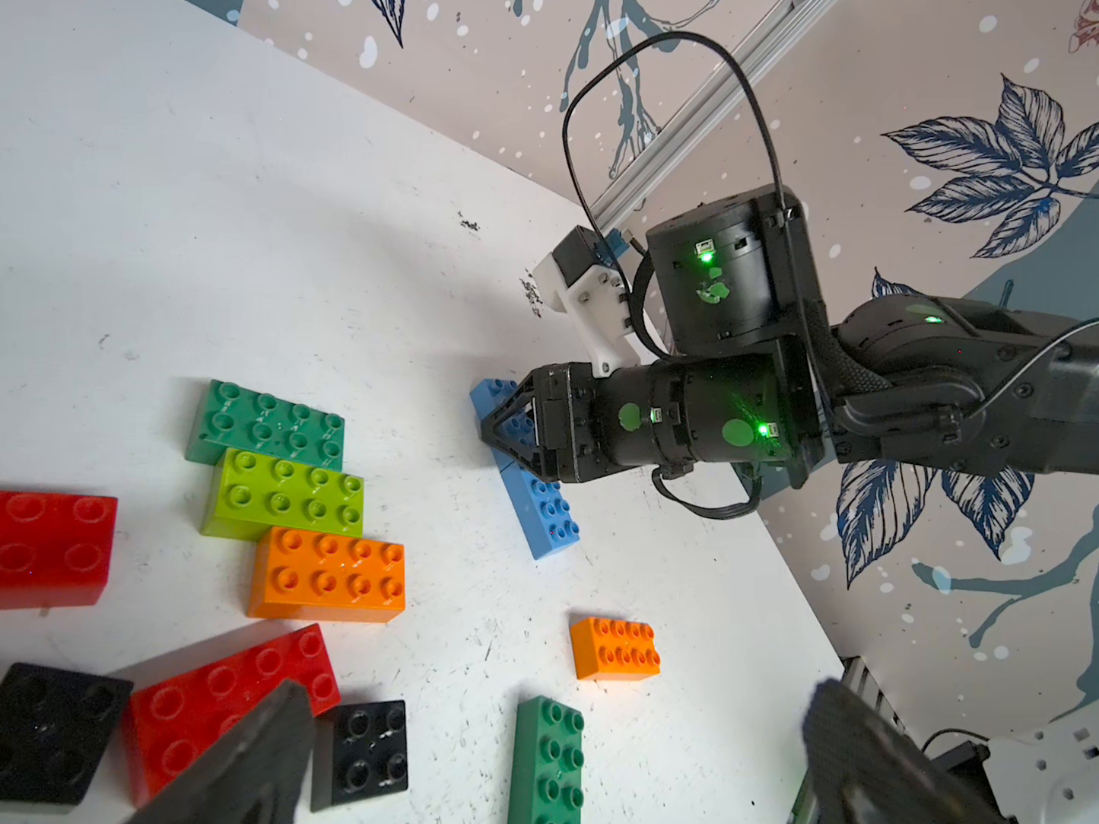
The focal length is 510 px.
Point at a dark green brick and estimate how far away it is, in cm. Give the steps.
Position in the image: (547, 798)
Edges: (512, 779), (580, 785)
Size in pixels = √((580 - 512)² + (785 - 779)²) = 68 px
True size ≈ 3.5 cm
Depth = focal length × true size / size in pixels = 510 × 3.5 / 68 = 26.2 cm
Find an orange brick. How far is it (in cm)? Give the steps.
Position in the image: (324, 577)
Edges: (254, 571), (404, 578)
Size in pixels = √((404 - 254)² + (578 - 571)²) = 150 px
True size ≈ 6.5 cm
Depth = focal length × true size / size in pixels = 510 × 6.5 / 150 = 22.1 cm
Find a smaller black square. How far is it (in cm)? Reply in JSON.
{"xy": [39, 738], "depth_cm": 14.6}
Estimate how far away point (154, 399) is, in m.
0.233
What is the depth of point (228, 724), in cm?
17.5
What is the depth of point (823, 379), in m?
0.229
